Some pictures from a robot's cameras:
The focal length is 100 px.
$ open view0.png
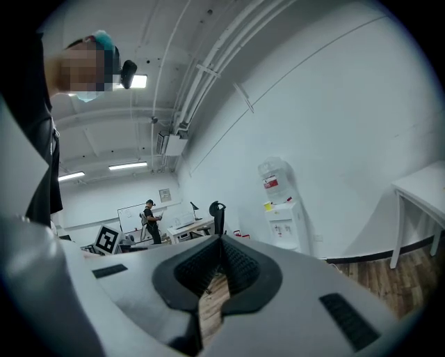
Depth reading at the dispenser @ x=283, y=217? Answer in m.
Estimated at 0.86 m.
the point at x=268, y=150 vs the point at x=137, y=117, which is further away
The point at x=137, y=117 is the more distant one.
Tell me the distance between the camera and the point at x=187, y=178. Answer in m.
The camera is 3.51 m from the point at x=187, y=178.
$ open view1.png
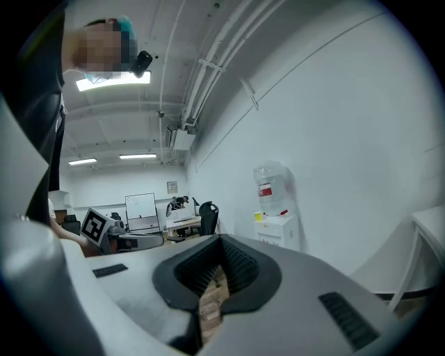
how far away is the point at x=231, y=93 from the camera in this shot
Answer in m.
It's about 1.47 m away.
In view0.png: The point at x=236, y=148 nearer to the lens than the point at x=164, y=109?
Yes
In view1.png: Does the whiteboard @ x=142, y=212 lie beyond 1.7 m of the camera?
Yes
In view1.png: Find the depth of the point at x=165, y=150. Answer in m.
The point at x=165, y=150 sits about 3.58 m away.
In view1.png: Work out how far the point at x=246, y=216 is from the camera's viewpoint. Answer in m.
Its depth is about 1.42 m.
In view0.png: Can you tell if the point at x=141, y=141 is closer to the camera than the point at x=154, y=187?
Yes
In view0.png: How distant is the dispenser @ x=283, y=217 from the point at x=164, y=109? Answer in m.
Best guess: 3.00 m.
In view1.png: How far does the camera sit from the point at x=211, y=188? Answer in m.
About 2.41 m.
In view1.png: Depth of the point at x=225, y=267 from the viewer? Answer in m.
Close to 0.09 m.
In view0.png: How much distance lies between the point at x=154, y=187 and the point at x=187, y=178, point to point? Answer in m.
approx 1.73 m
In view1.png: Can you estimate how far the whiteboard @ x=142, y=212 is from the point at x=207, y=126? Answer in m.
Looks like 3.77 m.
